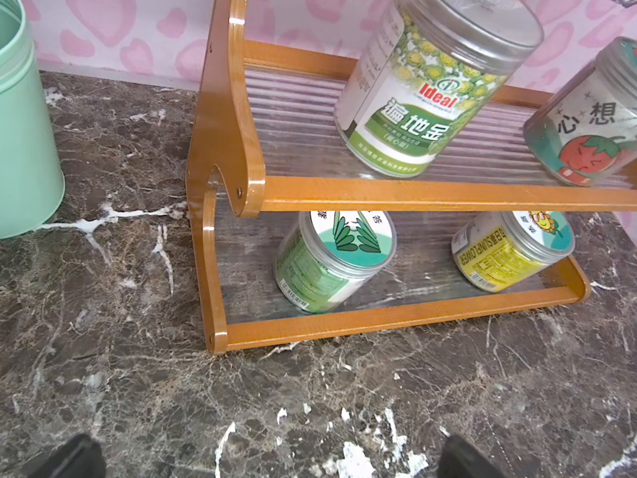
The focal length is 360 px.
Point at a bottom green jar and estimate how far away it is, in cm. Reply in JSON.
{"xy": [338, 246], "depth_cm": 28.6}
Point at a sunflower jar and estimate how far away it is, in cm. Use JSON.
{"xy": [458, 33], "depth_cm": 18.5}
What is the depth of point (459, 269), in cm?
45.5
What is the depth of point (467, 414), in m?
0.365
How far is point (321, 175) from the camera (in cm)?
23.6
